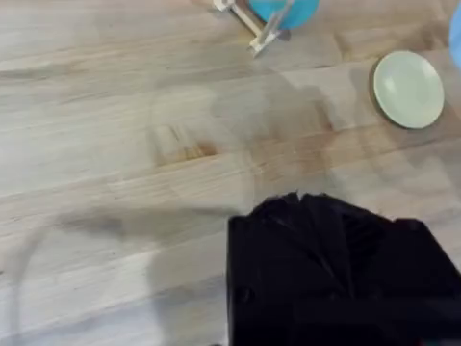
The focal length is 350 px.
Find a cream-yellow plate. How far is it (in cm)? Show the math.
Position in the image: (409, 92)
Endpoints: (386, 56), (431, 124)
Size in pixels = sqrt((431 - 386)**2 + (124 - 56)**2) = 82 px
Actual size ~ 11.5 cm
Depth = focal length * actual size / size in pixels = 350 * 11.5 / 82 = 49.1 cm
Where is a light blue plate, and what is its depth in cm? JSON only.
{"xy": [290, 23], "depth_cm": 42.4}
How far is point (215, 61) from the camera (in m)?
0.443
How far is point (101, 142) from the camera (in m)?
0.396
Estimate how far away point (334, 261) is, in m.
0.144
